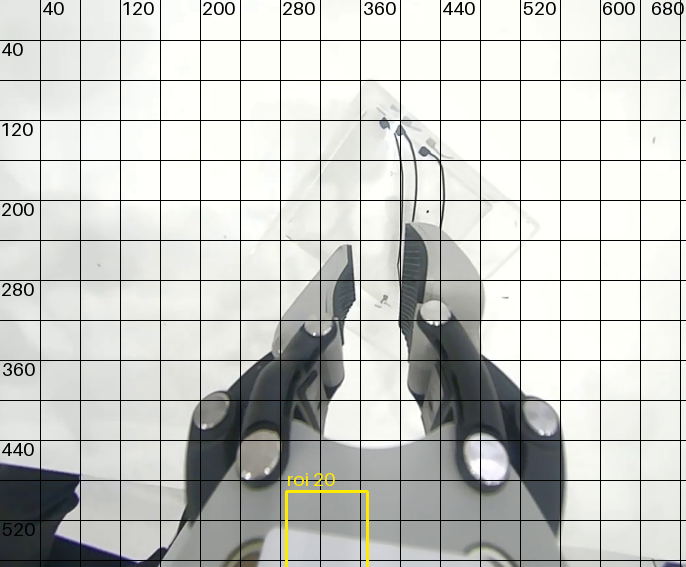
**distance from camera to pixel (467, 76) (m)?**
Pixel (467, 76) sits about 0.122 meters away.

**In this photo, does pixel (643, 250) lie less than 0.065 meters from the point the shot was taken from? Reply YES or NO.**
NO

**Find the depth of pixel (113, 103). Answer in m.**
About 0.146 meters from the camera.

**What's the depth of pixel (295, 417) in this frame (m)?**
Looks like 0.073 meters.

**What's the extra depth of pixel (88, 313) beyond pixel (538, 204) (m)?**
0.060 meters more distance.

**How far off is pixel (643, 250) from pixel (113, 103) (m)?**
Estimated: 0.291 meters.

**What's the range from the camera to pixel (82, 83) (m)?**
About 0.143 meters from the camera.

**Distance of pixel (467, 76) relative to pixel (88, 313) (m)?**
Somewhere around 0.255 meters.

